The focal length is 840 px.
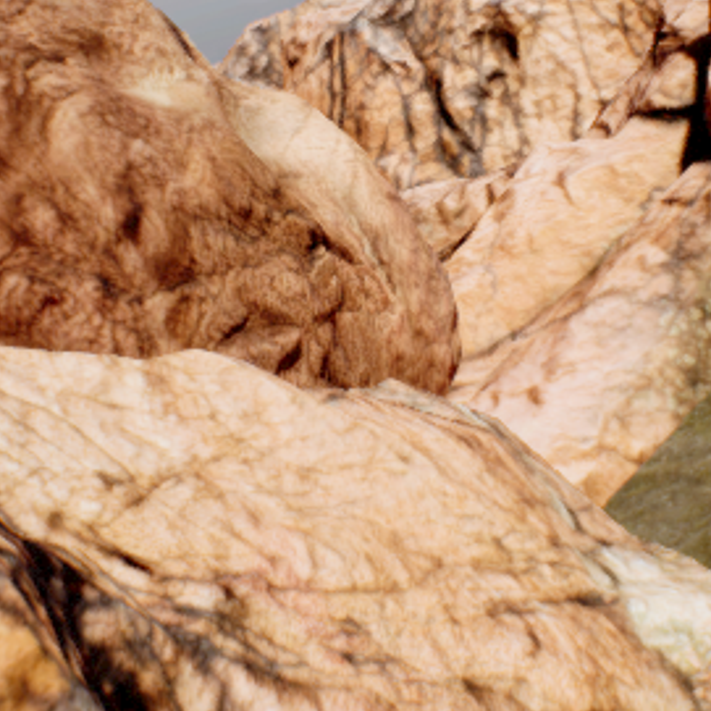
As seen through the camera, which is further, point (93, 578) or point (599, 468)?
point (599, 468)

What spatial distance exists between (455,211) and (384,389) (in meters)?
9.90

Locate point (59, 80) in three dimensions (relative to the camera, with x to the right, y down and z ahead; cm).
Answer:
(-398, -374, 1105)

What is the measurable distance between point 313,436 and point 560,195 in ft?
42.1

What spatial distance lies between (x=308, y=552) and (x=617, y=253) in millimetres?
12681

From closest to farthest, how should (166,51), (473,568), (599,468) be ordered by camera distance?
1. (473,568)
2. (166,51)
3. (599,468)

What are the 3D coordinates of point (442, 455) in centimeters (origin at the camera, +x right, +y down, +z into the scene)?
(120, 123, 1175)

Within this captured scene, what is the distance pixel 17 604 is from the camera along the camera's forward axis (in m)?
5.70

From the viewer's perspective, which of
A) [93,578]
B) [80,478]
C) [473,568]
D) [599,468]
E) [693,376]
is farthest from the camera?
[693,376]

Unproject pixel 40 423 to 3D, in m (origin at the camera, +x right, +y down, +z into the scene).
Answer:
(-3.15, 0.58, 9.07)

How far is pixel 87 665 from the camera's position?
6.26 meters

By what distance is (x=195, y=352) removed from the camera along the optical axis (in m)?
11.8

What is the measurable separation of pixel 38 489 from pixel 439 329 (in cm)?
1148

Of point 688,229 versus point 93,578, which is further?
point 688,229

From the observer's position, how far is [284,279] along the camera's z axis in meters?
13.4

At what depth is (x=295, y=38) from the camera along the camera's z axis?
46.0 meters

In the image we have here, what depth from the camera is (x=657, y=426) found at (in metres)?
16.0

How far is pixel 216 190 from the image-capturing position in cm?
1288

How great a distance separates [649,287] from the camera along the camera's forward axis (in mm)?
17424

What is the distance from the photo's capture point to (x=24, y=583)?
6.02 meters

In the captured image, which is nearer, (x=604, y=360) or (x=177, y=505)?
(x=177, y=505)

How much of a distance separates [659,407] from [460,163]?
1968 cm

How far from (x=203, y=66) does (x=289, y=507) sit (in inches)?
373
